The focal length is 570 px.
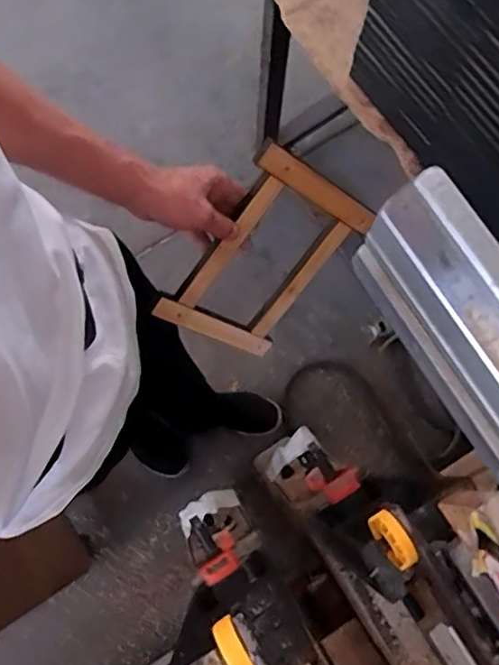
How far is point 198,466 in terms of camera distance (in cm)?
145.5

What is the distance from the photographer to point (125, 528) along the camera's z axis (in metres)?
1.428

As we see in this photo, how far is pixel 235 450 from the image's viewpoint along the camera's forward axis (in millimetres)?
1470

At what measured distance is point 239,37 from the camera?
1.973 metres

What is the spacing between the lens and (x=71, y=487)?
1.998 feet

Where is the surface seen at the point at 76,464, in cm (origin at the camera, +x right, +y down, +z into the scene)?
(-16.6, 12.7, 54.7)

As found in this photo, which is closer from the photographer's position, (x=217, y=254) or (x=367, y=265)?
(x=367, y=265)

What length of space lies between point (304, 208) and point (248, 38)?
795 mm

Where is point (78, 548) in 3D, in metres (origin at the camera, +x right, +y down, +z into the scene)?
(-0.390, 0.494, 1.299)

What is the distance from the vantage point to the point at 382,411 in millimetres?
1504

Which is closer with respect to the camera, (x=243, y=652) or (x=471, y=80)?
(x=243, y=652)

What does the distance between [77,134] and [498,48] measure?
0.478m

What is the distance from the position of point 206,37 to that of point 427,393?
144.2 cm

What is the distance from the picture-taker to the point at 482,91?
72.0 cm

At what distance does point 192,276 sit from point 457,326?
0.458 metres

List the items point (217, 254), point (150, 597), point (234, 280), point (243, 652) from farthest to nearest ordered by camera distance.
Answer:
1. point (234, 280)
2. point (150, 597)
3. point (217, 254)
4. point (243, 652)

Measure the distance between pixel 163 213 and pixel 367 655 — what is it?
48.04 inches

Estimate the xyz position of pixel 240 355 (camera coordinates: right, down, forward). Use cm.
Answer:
(-2.6, 6.7, 160.3)

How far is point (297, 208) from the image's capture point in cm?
156.7

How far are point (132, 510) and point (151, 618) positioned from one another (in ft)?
0.872

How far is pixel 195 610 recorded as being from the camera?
2.694 feet

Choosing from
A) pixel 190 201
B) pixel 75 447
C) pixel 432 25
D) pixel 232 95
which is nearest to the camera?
pixel 75 447

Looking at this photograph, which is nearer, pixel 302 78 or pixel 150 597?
pixel 150 597
